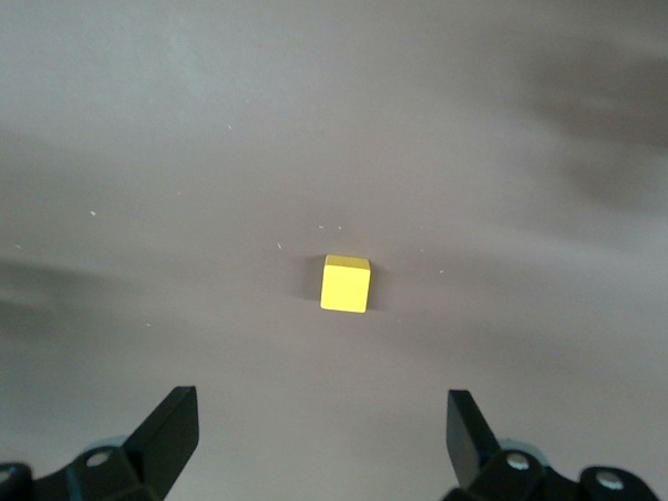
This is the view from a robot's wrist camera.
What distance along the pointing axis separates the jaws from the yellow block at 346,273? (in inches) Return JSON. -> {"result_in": 11.5}
